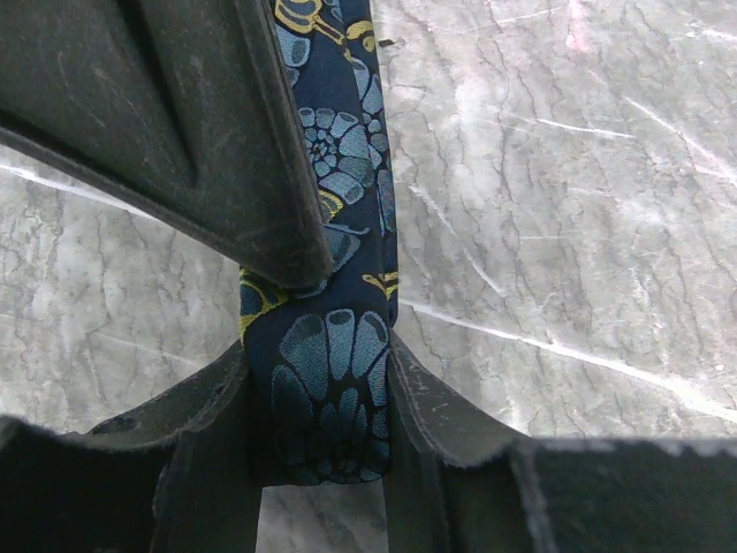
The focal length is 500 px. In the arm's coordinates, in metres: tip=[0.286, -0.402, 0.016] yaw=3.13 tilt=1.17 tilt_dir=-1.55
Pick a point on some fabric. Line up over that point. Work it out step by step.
Fabric: at (314, 331)
Spot straight below the gripper: (328, 337)
Offset right in the picture: about 0.001 m
Offset up in the picture: about -0.004 m
Picture right, in the arm's axes = (cos(yaw), sin(yaw)) = (cos(3.13), sin(3.13)) = (-1.000, 0.012)
Picture up, in the arm's axes = (-sin(yaw), cos(yaw)) = (-0.012, -1.000)
Move = offset right * picture right + offset up * picture up = 0.001 * (-1.000, 0.012) + (-0.004) * (-0.012, -1.000) = (-0.001, 0.004) m
New position = tip + move = (0.286, -0.402) + (-0.001, 0.004) = (0.285, -0.398) m
Distance to move = sqrt((-0.001)^2 + 0.004^2) = 0.004 m
Lined up already (within 0.02 m)? 0.004 < 0.02, so yes
